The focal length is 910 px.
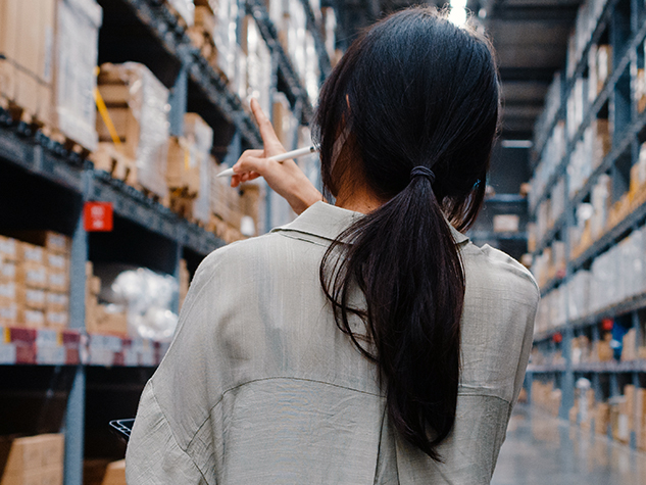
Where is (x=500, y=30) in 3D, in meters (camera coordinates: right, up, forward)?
(3.56, 4.26, 18.23)

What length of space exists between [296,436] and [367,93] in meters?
0.38

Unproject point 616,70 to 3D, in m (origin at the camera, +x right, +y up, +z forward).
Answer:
(3.97, 2.32, 12.14)

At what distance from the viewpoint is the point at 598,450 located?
34.3 feet

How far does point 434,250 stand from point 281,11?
8.23 meters

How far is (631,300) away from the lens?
35.5ft

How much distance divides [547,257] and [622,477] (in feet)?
40.5

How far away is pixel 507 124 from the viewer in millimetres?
24897

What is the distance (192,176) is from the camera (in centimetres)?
542

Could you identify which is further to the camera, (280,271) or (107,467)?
(107,467)

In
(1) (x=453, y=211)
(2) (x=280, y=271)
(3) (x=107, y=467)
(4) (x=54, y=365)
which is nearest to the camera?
(2) (x=280, y=271)

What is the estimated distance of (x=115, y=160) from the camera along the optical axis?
4312 mm

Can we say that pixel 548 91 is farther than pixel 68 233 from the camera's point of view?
Yes

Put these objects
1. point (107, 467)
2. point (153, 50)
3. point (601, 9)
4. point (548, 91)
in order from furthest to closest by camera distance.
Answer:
point (548, 91), point (601, 9), point (153, 50), point (107, 467)

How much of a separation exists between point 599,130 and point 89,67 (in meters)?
10.5

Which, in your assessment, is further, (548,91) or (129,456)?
(548,91)

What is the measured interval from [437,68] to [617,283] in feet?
36.9

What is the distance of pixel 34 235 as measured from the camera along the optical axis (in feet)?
13.1

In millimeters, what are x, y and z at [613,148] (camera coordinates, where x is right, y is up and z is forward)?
(3914, 1267, 12070)

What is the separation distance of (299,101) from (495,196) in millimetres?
15909

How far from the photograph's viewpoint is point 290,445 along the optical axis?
904mm

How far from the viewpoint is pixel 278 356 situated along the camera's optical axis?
91 centimetres

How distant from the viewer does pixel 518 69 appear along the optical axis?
20.4m
